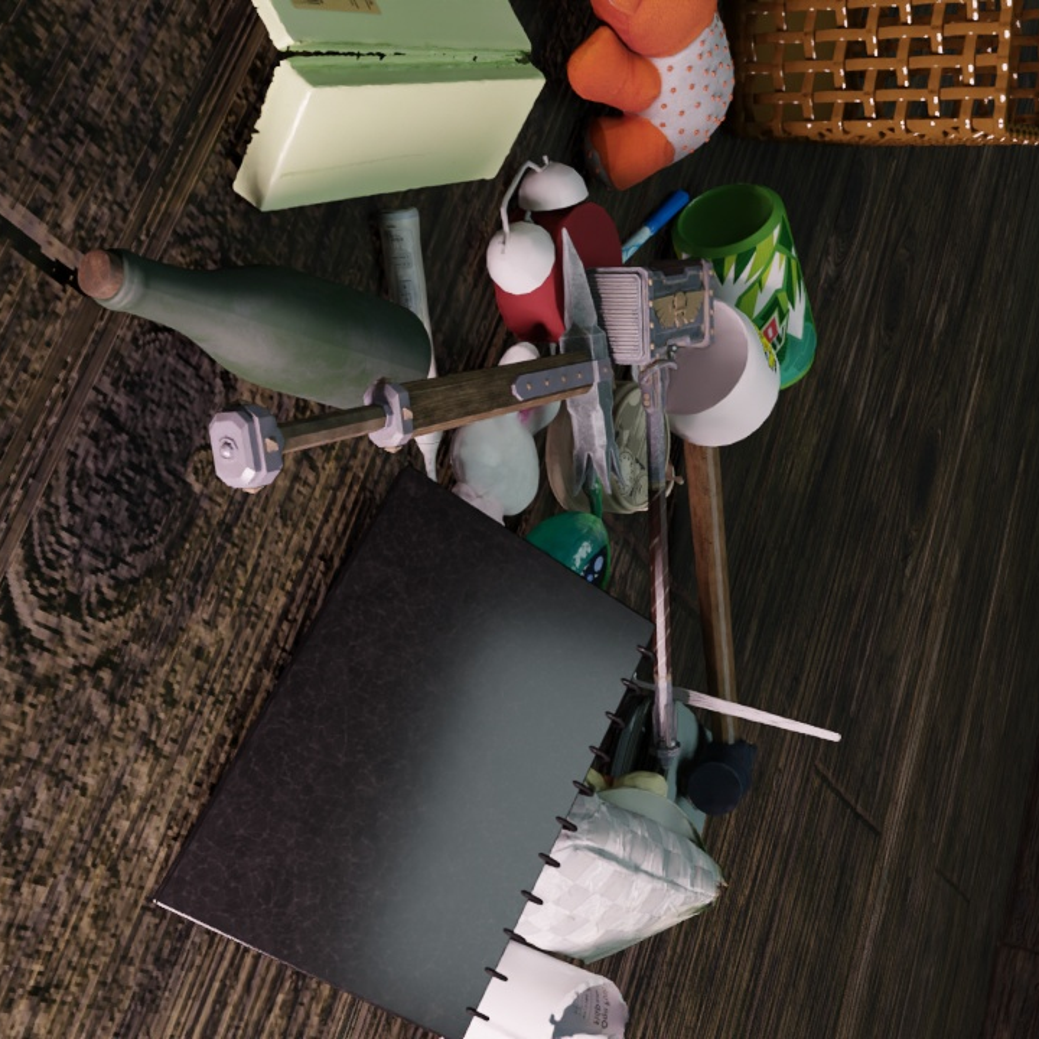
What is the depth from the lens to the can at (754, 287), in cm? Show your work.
Edge pixels: (689, 202), (814, 359)
Real size across the line of sight ≈ 14.9 cm
Apparent size = √((814 − 689)² + (359 − 202)²) = 201 px
Focal length ≈ 1320 px
Distance = focal length × real size ÷ apparent size = 1320 × 14.9 ÷ 201 = 97.9 cm
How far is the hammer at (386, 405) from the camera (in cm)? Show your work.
Edge pixels: (220, 481), (591, 292)
Real size across the line of sight ≈ 19.4 cm
Apparent size = √((591 − 220)² + (481 − 292)²) = 416 px
Distance = focal length × real size ÷ apparent size = 1320 × 19.4 ÷ 416 = 61.6 cm
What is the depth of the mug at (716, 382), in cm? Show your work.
Edge pixels: (720, 299), (720, 447)
Real size across the line of sight ≈ 10.3 cm
Apparent size = 447 − 299 = 148 px
Distance = focal length × real size ÷ apparent size = 1320 × 10.3 ÷ 148 = 91.9 cm
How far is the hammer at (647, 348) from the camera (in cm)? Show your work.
Edge pixels: (609, 267), (676, 749)
Real size across the line of sight ≈ 30.3 cm
Apparent size = √((676 − 609)² + (749 − 267)²) = 487 px
Distance = focal length × real size ÷ apparent size = 1320 × 30.3 ÷ 487 = 82.1 cm
